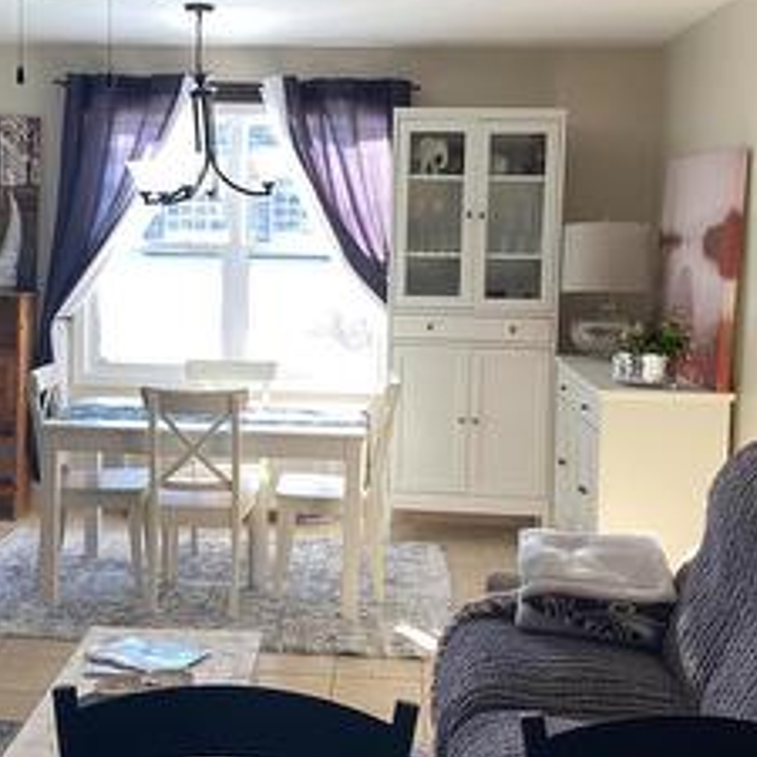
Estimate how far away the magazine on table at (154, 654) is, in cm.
298.8
